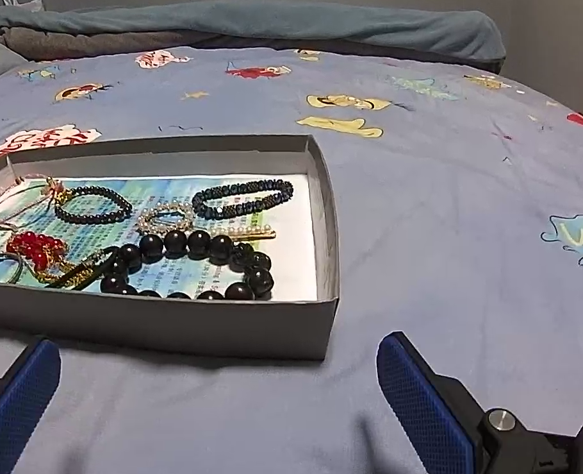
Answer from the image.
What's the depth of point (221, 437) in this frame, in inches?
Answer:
5.1 in
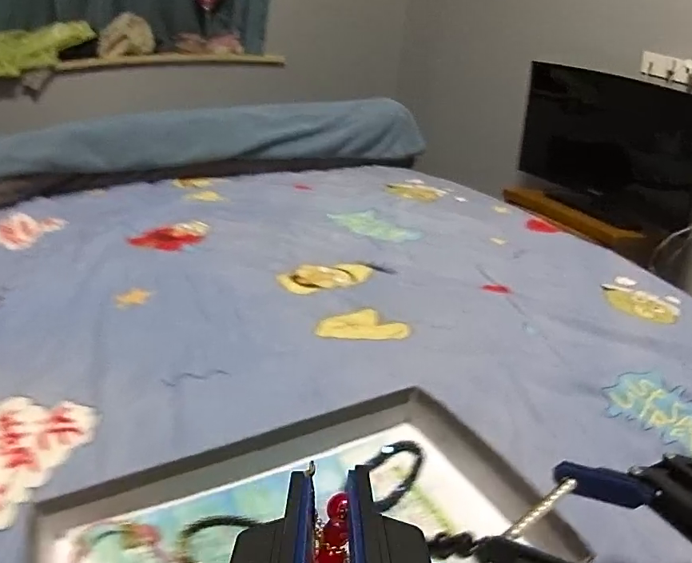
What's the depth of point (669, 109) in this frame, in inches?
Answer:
48.0 in
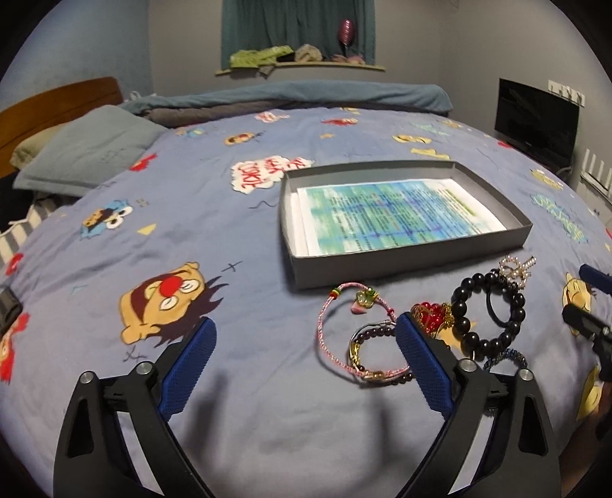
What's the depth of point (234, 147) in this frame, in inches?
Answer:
21.6 in
